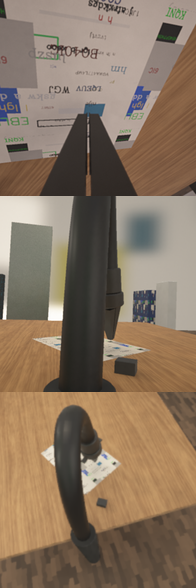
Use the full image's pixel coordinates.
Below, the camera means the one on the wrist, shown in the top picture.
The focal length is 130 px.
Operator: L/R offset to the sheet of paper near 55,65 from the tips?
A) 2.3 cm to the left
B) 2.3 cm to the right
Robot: A
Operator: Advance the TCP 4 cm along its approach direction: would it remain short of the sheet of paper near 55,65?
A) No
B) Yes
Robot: A
